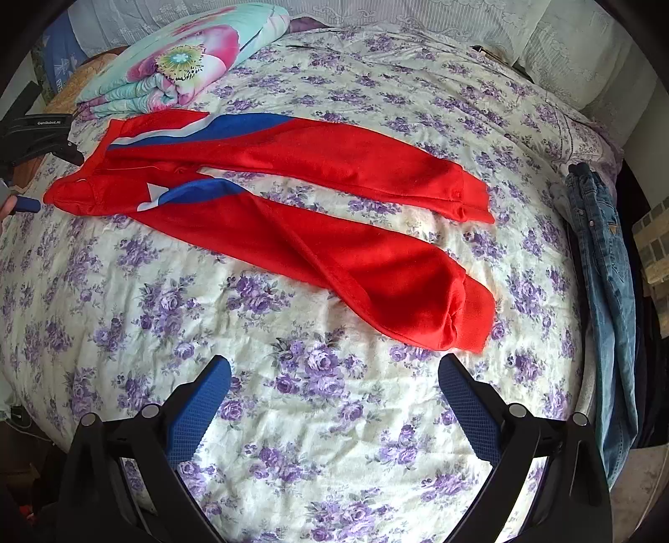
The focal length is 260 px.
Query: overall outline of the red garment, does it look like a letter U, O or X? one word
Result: U
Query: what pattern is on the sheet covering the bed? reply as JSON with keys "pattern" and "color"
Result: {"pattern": "floral", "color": "purple"}
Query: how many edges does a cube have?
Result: A cube has 12 edges.
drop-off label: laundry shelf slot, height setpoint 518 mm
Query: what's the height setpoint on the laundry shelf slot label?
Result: The laundry shelf slot's height setpoint is 518 mm.
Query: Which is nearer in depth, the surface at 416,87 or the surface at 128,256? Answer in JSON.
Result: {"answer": "surface at 128,256"}
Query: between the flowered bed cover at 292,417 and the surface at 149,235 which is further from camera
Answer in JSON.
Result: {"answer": "surface at 149,235"}
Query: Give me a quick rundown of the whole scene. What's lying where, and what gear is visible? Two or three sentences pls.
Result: A pair of red pants with blue and white accents is laid out on a bed with a floral sheet. A folded teal and pink blanket sits at the far left, and blue denim hangs at the right edge. Two black gripper fingers with blue pads show at the bottom, and part of another black device is at the left edge.
